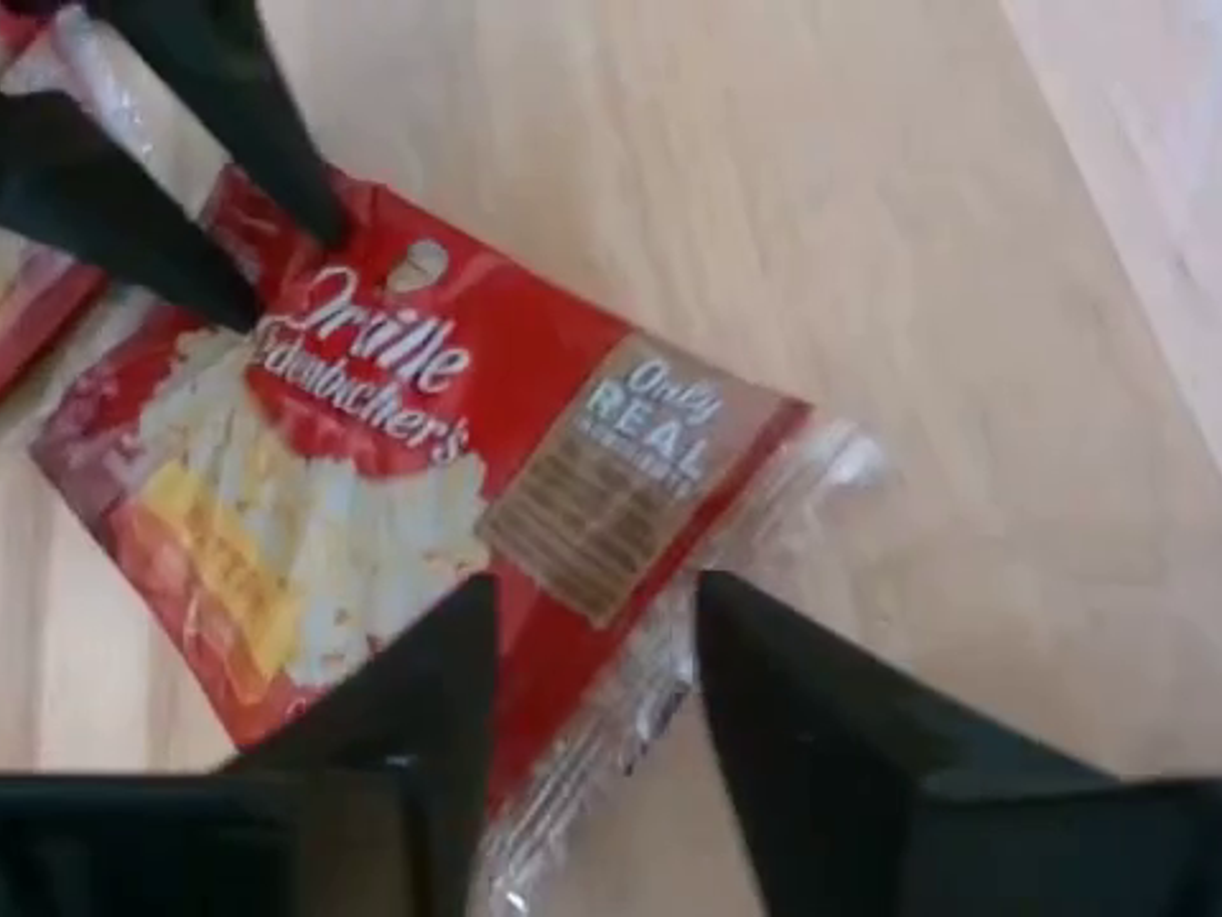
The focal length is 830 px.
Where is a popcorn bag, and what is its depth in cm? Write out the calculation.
Location: (444, 429)
Opposite edges: (234, 743), (550, 286)
Size in pixels = √((550 - 234)² + (743 - 286)²) = 556 px
Physical size ≈ 9.9 cm
Distance from the camera = focal length · physical size / size in pixels = 830 · 9.9 / 556 = 14.8 cm
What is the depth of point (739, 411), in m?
0.126
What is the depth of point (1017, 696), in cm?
10.7
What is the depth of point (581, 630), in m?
0.126
